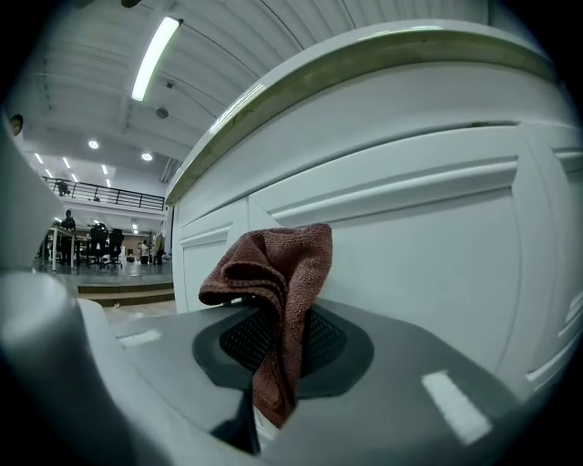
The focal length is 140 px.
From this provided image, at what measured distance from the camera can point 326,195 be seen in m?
0.106

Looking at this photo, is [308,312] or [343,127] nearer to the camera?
[308,312]

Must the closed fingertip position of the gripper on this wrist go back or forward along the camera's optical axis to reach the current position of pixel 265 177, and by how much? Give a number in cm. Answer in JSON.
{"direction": "forward", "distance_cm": 3.8}

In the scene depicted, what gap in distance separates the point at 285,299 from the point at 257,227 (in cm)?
8.2

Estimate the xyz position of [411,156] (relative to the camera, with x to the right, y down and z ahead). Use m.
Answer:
(0.085, -0.051, 0.072)

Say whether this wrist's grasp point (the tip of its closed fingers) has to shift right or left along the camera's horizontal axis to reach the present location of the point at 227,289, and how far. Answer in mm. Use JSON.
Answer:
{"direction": "left", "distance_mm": 35}

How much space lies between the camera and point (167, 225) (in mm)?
4779

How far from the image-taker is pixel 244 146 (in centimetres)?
17.3

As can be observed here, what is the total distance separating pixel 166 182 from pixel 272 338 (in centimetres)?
820.5

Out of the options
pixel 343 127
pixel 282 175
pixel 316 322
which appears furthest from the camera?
pixel 282 175

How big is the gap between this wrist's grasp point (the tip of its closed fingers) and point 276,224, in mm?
63

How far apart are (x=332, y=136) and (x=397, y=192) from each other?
73mm

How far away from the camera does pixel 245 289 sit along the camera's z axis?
0.269 feet

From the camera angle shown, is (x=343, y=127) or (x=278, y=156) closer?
(x=343, y=127)

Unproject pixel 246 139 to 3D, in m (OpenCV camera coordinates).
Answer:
(-0.064, -0.128, 0.173)

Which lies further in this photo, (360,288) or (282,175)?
(282,175)

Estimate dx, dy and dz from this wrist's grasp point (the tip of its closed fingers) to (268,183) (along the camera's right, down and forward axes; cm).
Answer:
(-1.8, -10.2, 3.6)

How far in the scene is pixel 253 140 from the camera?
0.164 meters

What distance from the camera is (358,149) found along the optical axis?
0.094 meters

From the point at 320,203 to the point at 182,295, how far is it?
0.381 meters

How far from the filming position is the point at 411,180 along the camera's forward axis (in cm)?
7.3

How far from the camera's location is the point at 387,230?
8.4 centimetres

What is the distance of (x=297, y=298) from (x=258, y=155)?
159 mm

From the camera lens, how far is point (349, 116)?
0.098m

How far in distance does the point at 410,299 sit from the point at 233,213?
0.650 feet

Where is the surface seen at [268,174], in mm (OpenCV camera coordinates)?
(-25, -59, 143)

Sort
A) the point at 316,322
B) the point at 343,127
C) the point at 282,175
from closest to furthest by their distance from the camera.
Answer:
the point at 316,322
the point at 343,127
the point at 282,175
